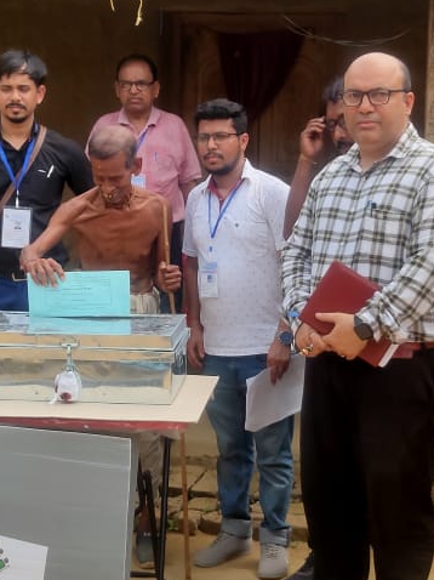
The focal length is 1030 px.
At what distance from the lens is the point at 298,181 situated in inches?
162

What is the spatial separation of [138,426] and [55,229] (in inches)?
43.4

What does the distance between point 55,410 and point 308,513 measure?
1049 mm

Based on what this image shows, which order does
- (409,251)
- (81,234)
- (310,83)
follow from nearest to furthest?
(409,251)
(81,234)
(310,83)

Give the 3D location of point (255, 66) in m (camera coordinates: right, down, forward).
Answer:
(0.29, -1.67, 7.78)

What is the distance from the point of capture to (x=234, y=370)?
4.16 meters

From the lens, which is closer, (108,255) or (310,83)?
(108,255)

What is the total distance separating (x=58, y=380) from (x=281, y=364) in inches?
42.2

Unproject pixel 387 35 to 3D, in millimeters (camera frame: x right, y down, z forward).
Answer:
(1219, -1812, 7402)

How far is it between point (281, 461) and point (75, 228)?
1257mm

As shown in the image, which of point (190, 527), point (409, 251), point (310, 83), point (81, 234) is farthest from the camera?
point (310, 83)

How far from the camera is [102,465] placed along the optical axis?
2.99 m

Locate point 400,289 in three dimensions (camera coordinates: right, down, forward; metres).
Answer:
(0.55, 0.00, 3.07)

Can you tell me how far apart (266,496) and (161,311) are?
34.8 inches

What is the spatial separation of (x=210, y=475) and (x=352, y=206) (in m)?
2.39

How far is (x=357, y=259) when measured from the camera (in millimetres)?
3253

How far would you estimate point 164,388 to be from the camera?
307cm

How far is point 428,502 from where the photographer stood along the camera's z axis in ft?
10.7

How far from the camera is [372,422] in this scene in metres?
3.24

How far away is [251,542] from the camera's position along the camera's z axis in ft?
14.9

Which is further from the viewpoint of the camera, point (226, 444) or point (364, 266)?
point (226, 444)

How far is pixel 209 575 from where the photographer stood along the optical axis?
4278 millimetres

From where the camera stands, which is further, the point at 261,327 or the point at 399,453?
the point at 261,327
